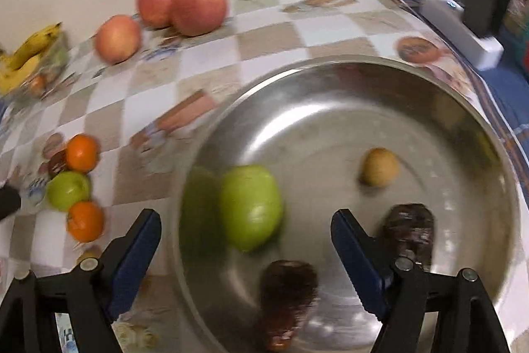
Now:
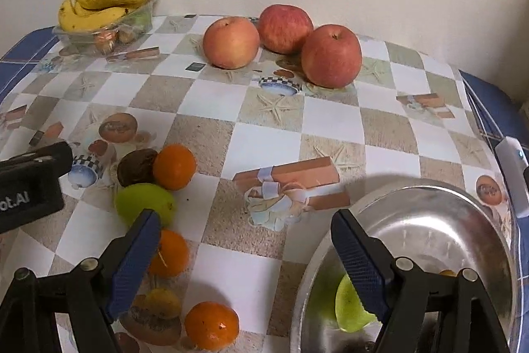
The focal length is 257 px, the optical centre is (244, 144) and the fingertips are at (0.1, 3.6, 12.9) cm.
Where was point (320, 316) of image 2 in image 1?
[227, 249]
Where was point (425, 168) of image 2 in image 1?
[316, 54]
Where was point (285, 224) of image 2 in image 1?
[173, 163]
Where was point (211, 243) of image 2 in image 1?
[119, 202]
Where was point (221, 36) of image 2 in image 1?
[102, 38]
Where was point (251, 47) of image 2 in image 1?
[128, 34]
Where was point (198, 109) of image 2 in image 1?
[99, 103]
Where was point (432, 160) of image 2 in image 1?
[326, 45]
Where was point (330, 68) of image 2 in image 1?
[191, 15]
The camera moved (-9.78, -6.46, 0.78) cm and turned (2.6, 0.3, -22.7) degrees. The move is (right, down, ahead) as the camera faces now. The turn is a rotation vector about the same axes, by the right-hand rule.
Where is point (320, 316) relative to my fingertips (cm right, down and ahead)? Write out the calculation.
Same point in image 1: (227, 249)
Lens distortion: too large to triangulate
Depth ≈ 14.6 cm
Right of the camera ≈ 5.4 cm
Down from the camera ≈ 12.2 cm
Offset = (right, down, depth) - fingertips = (5.4, 12.2, 14.6) - (0.1, 3.6, 12.9) = (5.3, 8.6, 1.7) cm
If I closed now, would that point be between the fingertips? no
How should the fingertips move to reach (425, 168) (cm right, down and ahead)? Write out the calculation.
Same point in image 1: (316, 54)
Lens distortion: too large to triangulate
Depth ≈ 21.6 cm
Right of the camera ≈ 18.8 cm
Down from the camera ≈ 2.5 cm
Offset = (right, down, depth) - fingertips = (18.8, 2.5, 21.6) - (0.1, 3.6, 12.9) = (18.7, -1.1, 8.7) cm
If I closed now, would that point be between the fingertips? no
